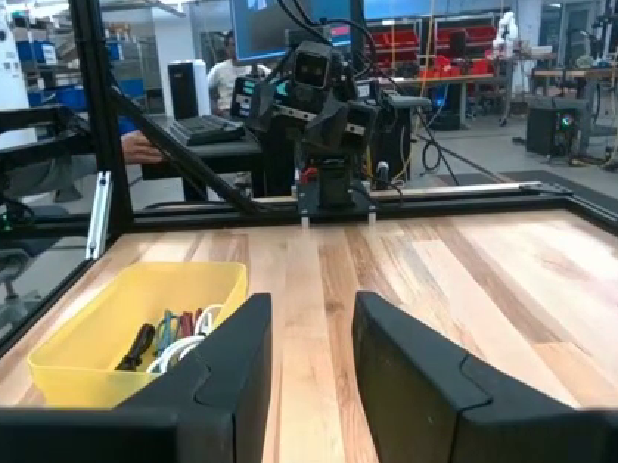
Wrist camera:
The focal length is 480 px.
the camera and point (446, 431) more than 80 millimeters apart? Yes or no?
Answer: no
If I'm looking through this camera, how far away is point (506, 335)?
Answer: about 458 millimeters
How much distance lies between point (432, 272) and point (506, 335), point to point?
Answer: about 152 millimeters
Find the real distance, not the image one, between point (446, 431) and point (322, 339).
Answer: about 402 millimeters
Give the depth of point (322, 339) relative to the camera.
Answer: about 458 millimeters
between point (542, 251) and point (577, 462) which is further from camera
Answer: point (542, 251)
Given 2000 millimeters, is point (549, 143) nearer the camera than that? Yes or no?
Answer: no
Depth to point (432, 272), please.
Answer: about 600 millimeters
